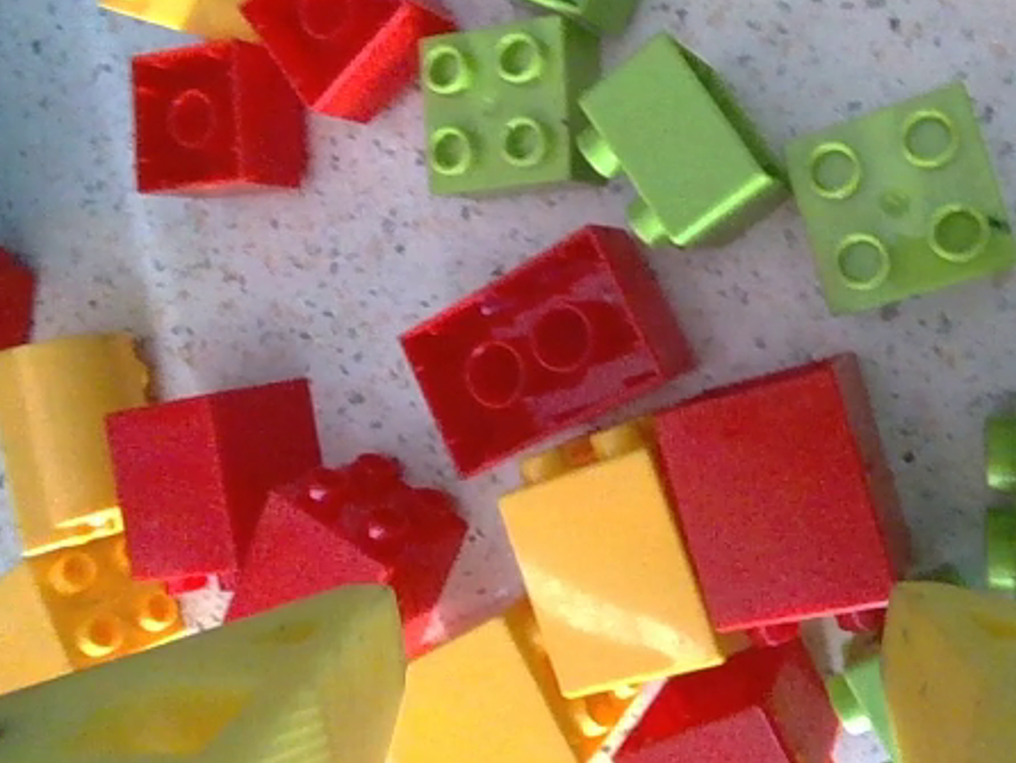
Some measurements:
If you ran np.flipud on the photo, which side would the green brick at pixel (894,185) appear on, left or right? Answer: Right.
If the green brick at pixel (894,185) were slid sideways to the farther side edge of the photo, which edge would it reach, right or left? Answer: Left.
